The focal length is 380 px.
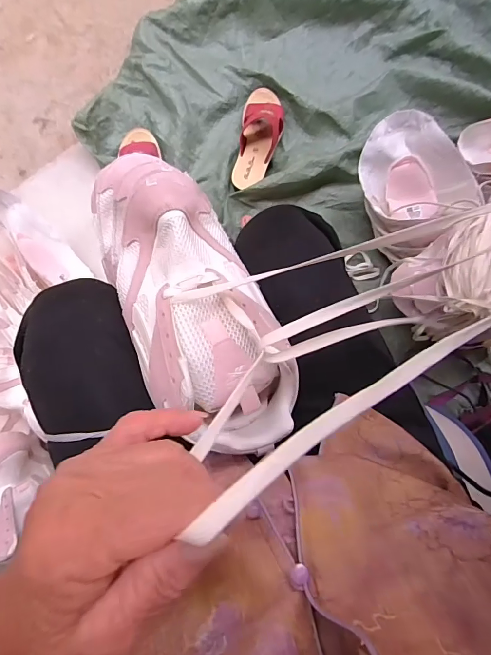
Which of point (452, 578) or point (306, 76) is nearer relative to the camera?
point (452, 578)

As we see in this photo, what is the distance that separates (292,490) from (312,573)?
0.05 metres

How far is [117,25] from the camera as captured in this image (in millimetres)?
822

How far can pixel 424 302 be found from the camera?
647 mm

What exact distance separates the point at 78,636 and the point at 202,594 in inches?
4.62

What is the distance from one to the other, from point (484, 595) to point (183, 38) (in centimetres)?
100.1

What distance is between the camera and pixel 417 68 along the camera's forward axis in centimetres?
83.0

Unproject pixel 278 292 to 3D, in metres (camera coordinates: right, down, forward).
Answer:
(0.032, -0.034, 0.373)

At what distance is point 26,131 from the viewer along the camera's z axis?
814mm

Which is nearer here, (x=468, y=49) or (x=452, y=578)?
(x=452, y=578)

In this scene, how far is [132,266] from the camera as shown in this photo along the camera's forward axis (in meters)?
0.34

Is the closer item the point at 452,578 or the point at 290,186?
the point at 452,578

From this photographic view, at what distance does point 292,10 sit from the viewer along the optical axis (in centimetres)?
82.4

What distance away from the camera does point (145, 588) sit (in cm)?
13.6

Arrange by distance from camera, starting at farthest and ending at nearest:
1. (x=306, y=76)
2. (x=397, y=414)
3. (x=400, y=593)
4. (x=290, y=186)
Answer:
(x=306, y=76) > (x=290, y=186) > (x=397, y=414) > (x=400, y=593)

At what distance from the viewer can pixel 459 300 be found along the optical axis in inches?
23.08

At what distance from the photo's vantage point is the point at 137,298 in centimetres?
33.5

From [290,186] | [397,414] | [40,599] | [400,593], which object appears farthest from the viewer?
[290,186]

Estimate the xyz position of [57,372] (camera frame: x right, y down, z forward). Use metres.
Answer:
(-0.166, 0.040, 0.338)

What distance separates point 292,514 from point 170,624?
0.10m

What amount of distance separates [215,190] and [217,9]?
370 mm

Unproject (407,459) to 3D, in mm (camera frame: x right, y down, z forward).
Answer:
(145, 118, 342)

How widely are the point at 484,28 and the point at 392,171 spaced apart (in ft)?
1.57
